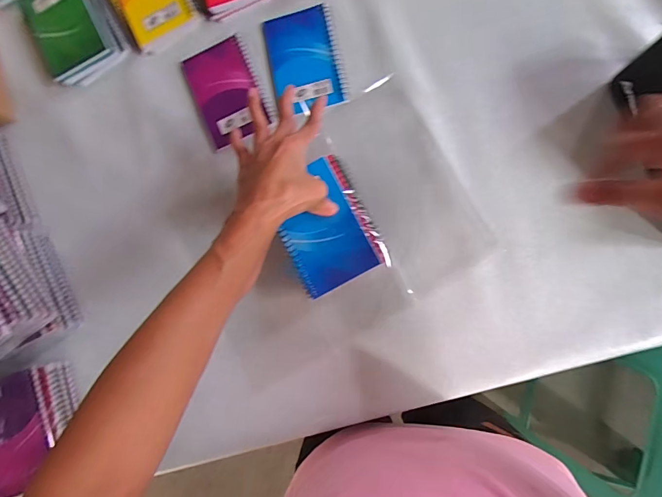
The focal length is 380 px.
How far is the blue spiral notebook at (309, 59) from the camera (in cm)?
47.6
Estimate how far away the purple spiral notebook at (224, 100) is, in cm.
48.7
